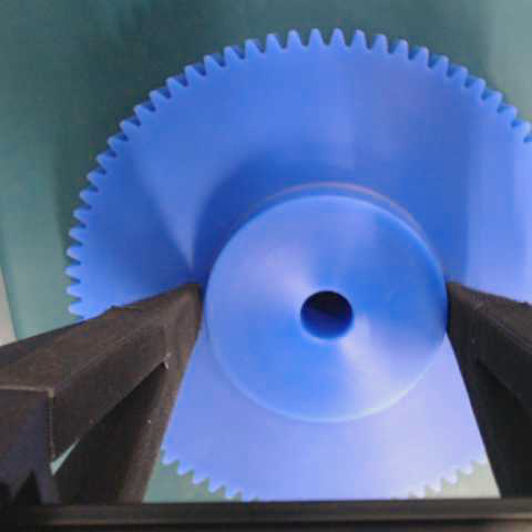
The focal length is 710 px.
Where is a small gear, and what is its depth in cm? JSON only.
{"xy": [321, 277], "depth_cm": 15.7}
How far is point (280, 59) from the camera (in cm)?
15.2
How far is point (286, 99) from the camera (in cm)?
15.4
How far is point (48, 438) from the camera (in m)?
0.092
